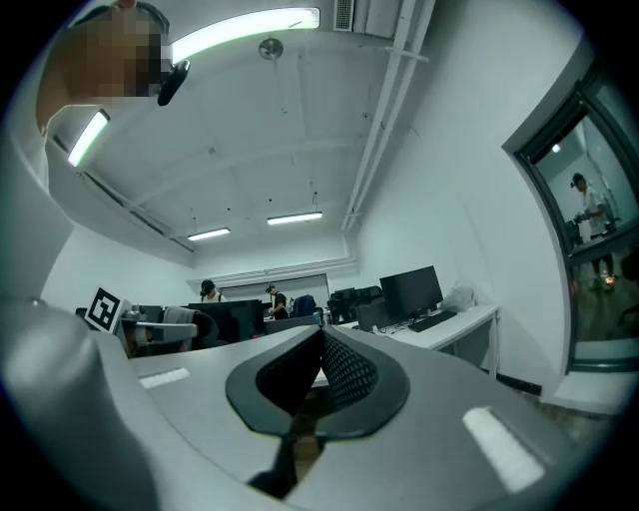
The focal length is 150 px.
distance camera to point (308, 188) (feet) = 11
sensor-to-point (314, 129) distance (feet) = 6
point (291, 238) z-depth (feet) = 15
point (299, 161) depth estimate (feet) = 8
Euclidean point (219, 280)–point (412, 135) (feet) = 18
depth order point (350, 280) vs point (412, 135) - farther = point (350, 280)
